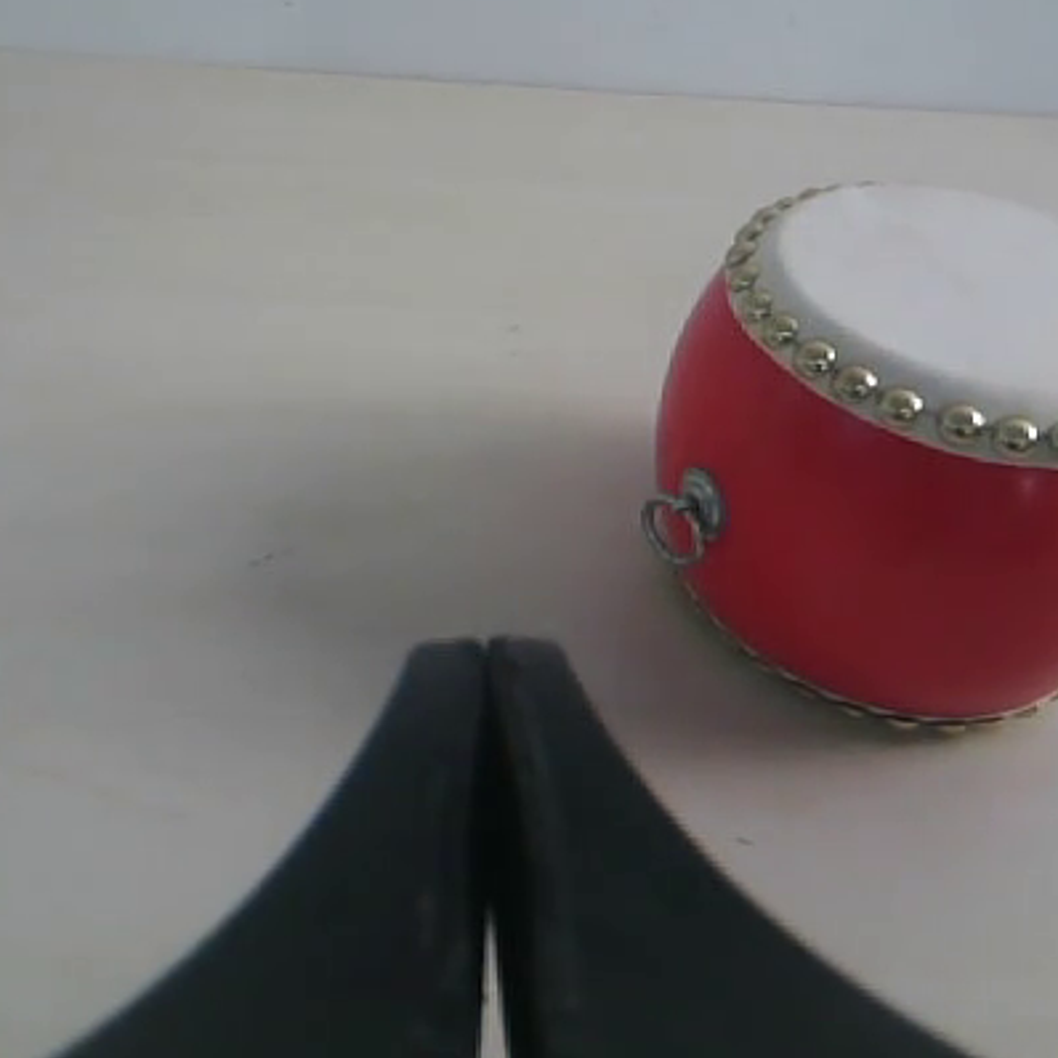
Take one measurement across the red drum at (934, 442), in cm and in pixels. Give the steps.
Real size ≈ 14.1 cm
Endpoints: (811, 690), (1046, 219)
Size in the image = √((1046 − 811)² + (690 − 219)²) = 526 px
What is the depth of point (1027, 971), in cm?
29.2
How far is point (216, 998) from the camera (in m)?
0.065
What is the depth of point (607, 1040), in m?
0.061
